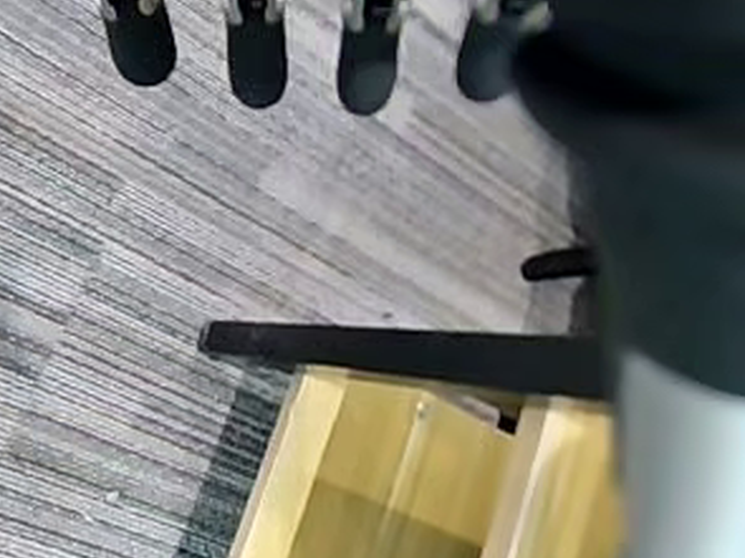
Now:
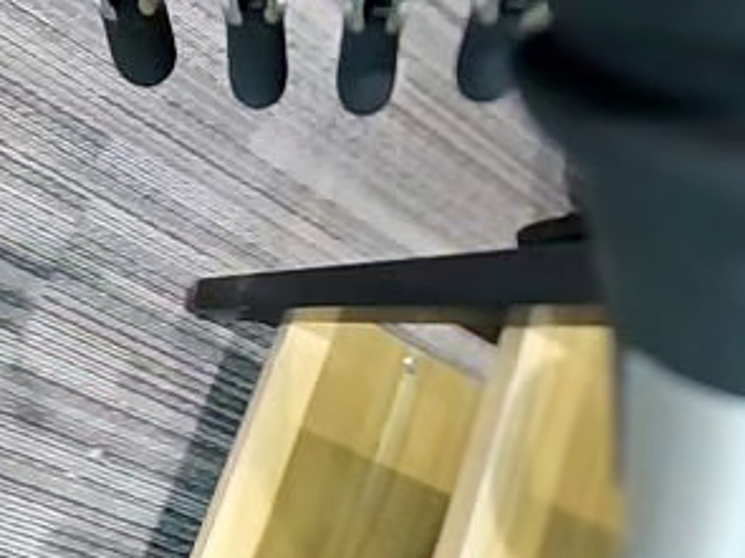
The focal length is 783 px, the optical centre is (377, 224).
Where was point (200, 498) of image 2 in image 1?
[215, 538]
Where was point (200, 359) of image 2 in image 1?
[213, 400]
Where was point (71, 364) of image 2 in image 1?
[87, 408]
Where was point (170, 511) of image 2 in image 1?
[185, 551]
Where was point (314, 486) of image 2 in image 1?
[330, 533]
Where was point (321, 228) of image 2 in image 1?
[330, 264]
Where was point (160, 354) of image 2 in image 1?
[173, 395]
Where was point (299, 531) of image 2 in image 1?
out of view
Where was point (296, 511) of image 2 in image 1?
out of view
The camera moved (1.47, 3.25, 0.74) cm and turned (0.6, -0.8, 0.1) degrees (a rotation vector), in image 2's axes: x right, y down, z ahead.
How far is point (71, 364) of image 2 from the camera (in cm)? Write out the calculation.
In image 1: (87, 408)
Lens distortion: small
Without the rotation = (87, 408) rotated by (-0.6, 0.8, -0.1) degrees = (99, 416)
Disparity in y = 416 - 364 = 52 px
Pixels from centre = 416 - 224 = 192 px
Depth = (focal length · move down - pixels from centre · move ahead) / disparity = (783 · 3.25 - 192 · 0.74) / 52 = (2544.75 - 142.08) / 52 = 2402.67 / 52 = 46.2 cm
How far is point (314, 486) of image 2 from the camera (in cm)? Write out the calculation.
In image 1: (330, 533)
Lens distortion: small
Without the rotation = (330, 533) rotated by (-0.6, 0.8, -0.1) degrees = (341, 542)
Disparity in y = 542 - 486 = 56 px
Pixels from centre = 542 - 224 = 318 px
Depth = (focal length · move down - pixels from centre · move ahead) / disparity = (783 · 3.25 - 318 · 0.74) / 56 = (2544.75 - 235.32) / 56 = 2309.43 / 56 = 41.2 cm
